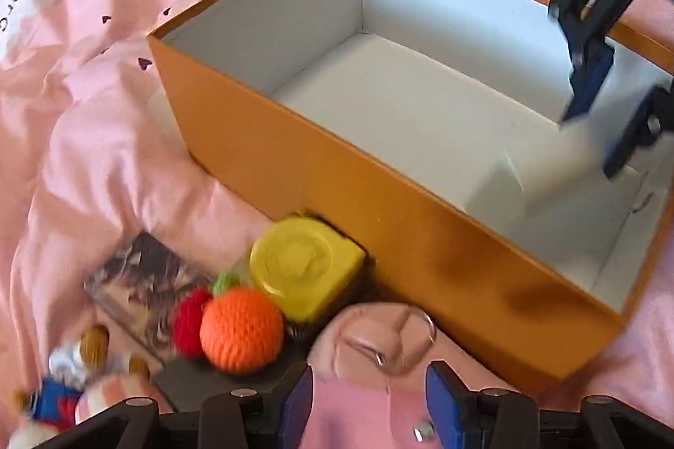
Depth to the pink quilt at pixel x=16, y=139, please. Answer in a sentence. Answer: The distance between the lens and the pink quilt at pixel x=16, y=139 is 12.7 in.
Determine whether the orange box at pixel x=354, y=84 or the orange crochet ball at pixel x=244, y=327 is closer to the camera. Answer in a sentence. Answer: Of the orange box at pixel x=354, y=84 and the orange crochet ball at pixel x=244, y=327, nearest the camera position is the orange crochet ball.
